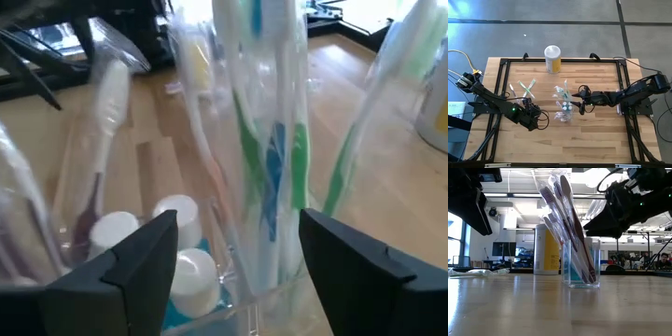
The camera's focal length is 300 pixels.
How far are the pincers' tips from the toothbrushes at (269, 177) (cm)? Answer in JSON. Answer: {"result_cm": 5.1}
